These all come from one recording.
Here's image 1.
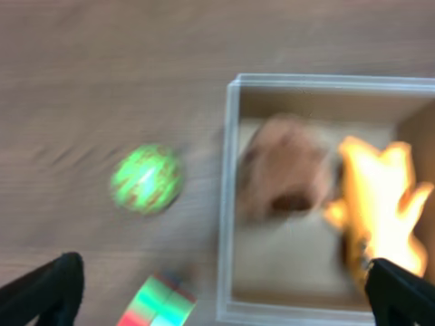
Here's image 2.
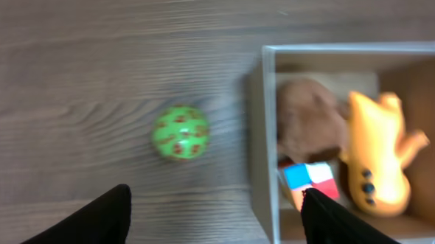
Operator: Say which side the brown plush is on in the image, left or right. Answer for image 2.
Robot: Right
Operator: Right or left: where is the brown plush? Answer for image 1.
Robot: Right
